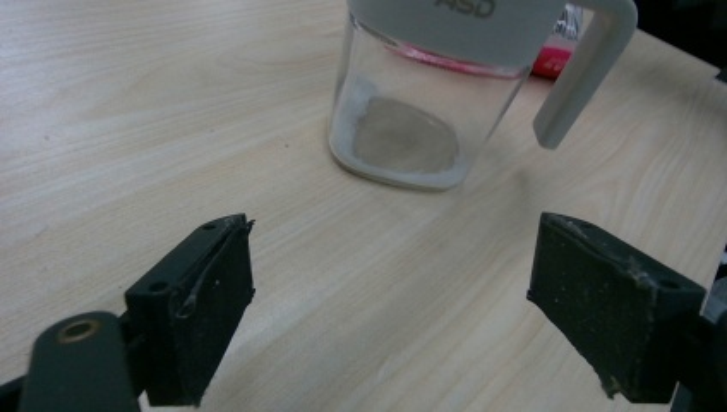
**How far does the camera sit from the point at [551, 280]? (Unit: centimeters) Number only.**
8.8

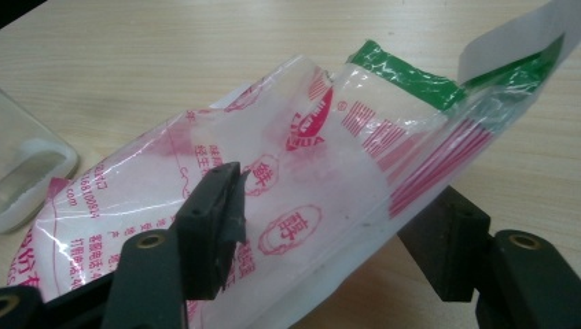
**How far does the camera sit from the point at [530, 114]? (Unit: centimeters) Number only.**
16.0

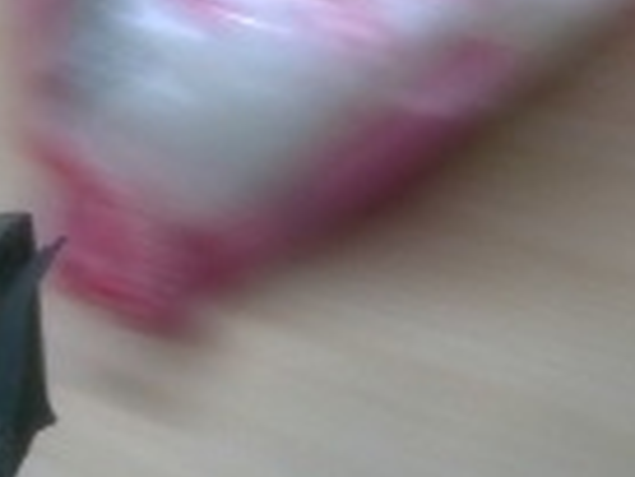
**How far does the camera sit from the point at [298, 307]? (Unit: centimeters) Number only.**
18.1

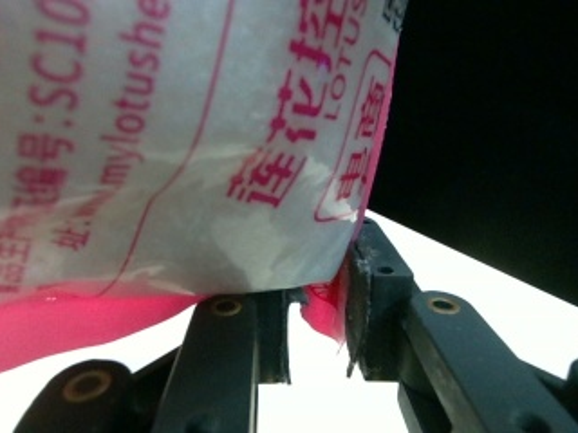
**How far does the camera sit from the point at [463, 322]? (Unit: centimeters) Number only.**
6.8

